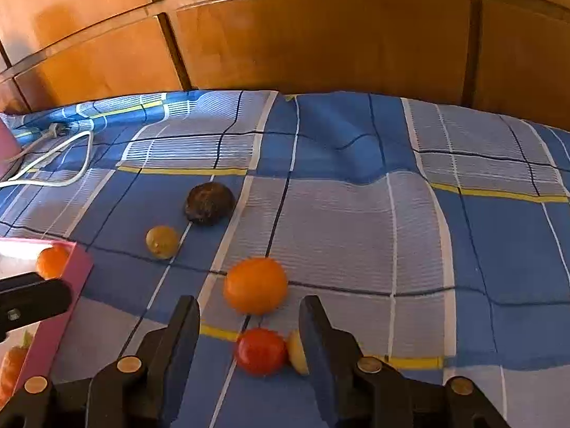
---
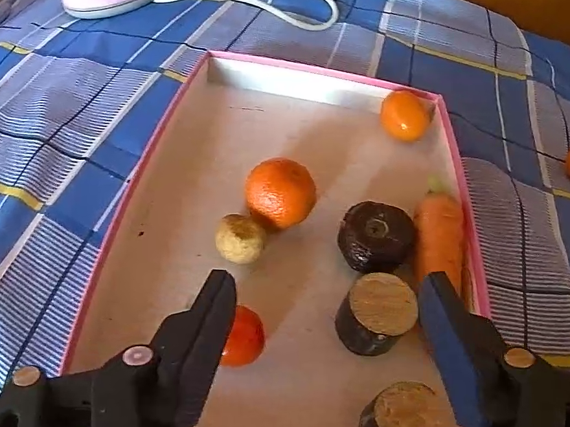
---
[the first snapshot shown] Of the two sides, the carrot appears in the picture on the left.
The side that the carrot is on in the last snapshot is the right.
